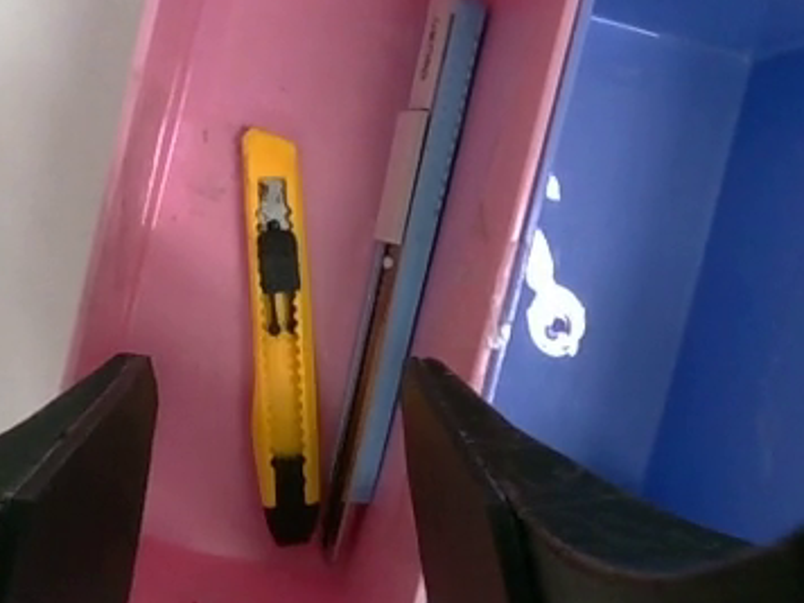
Question: Determine if the end effector, advanced 4.5 inches along its pointing direction, would still be short of the short yellow-black stick near [283, 321]. Write 1 for yes and 0 for no.
Answer: 0

Question: Along the gripper's pointing direction, would the dark blue bin near [755, 224] lie beyond a 3 inches advance? Write 1 for yes and 0 for no.
Answer: 0

Question: The gripper must shift which way to line up with the dark blue bin near [755, 224], left or right?
Answer: right

